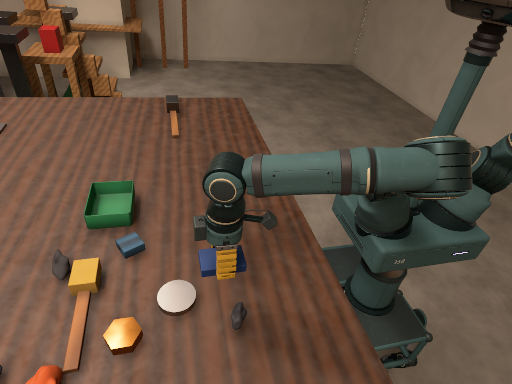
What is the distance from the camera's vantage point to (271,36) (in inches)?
208.80

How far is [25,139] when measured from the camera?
135.1 centimetres

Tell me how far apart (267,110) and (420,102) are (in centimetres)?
211.6

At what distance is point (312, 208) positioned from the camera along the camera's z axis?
252.5 centimetres

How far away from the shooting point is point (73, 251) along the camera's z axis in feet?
3.009

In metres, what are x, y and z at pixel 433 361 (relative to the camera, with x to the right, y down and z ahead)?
(0.883, 0.843, 1.645)

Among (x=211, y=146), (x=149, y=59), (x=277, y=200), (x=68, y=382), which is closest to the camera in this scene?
(x=68, y=382)

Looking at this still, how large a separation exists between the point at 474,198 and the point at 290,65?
16.489 feet

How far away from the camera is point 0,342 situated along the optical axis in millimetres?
704

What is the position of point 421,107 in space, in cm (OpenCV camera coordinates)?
(219.7, -112.2, 438.8)

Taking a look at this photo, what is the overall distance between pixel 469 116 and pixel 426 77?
0.870 metres

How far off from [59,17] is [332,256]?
2979 millimetres

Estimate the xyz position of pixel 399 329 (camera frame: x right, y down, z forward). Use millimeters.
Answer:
(524, 502, 1208)

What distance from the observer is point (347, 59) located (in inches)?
230.32

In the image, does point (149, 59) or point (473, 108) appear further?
point (149, 59)

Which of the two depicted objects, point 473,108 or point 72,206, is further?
point 473,108

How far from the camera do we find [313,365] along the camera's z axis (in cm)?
73.0

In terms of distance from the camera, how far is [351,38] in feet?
18.495

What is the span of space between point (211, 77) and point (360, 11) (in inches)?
109.68

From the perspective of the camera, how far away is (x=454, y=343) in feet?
5.692

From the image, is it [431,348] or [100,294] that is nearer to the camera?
[100,294]

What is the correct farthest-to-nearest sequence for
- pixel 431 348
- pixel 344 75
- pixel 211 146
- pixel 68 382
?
pixel 344 75 → pixel 431 348 → pixel 211 146 → pixel 68 382

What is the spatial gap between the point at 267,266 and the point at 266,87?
3.981 meters
